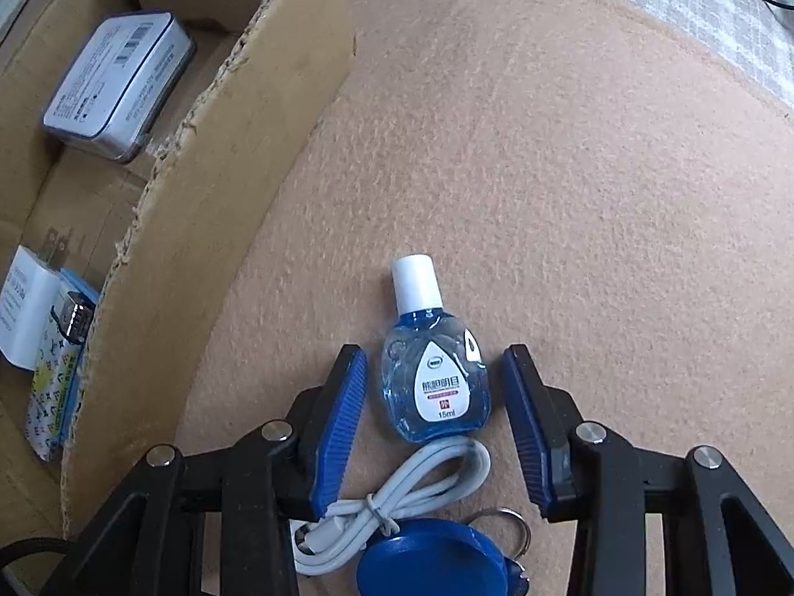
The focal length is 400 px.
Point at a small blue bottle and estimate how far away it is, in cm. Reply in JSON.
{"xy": [432, 368], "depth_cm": 11.3}
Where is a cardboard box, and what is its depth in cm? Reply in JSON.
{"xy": [164, 227], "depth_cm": 7.7}
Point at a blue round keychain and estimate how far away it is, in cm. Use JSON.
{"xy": [439, 580], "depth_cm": 9.4}
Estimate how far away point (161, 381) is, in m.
0.097
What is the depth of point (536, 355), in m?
0.125
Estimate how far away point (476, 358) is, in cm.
11.6
